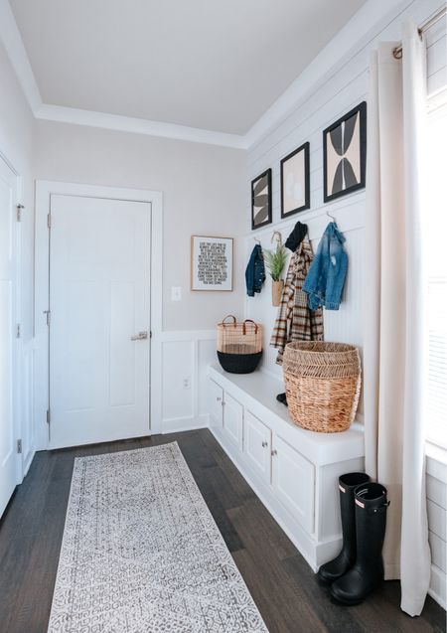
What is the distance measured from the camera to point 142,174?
3049 mm

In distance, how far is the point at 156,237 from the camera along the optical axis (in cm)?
309

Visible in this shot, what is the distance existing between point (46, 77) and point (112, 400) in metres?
2.42

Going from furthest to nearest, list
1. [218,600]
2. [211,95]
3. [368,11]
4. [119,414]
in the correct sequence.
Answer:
1. [119,414]
2. [211,95]
3. [368,11]
4. [218,600]

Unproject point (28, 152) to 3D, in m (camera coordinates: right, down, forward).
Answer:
(-1.40, -1.18, 2.55)

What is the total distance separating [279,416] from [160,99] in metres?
2.40

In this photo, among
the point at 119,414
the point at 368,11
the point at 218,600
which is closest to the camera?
the point at 218,600

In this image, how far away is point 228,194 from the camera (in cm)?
332

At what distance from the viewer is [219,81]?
2422 mm

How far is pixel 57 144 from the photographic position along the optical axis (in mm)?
2803

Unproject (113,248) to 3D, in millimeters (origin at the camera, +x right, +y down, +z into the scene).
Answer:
(-918, -565, 2975)

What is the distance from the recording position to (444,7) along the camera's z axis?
1413 mm

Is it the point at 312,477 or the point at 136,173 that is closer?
the point at 312,477

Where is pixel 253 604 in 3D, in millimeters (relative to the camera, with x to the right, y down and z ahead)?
(123, 1172, 1447)

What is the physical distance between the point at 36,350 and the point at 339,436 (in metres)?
2.32

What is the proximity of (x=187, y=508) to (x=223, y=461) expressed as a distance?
0.61 metres

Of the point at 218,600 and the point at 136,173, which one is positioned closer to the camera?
the point at 218,600

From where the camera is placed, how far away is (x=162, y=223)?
3.11 metres

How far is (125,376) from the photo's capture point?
3.06 metres

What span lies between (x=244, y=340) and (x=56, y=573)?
1.92m

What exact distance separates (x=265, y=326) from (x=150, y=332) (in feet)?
3.29

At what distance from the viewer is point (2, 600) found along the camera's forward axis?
1.48m

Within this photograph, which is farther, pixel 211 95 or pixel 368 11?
pixel 211 95
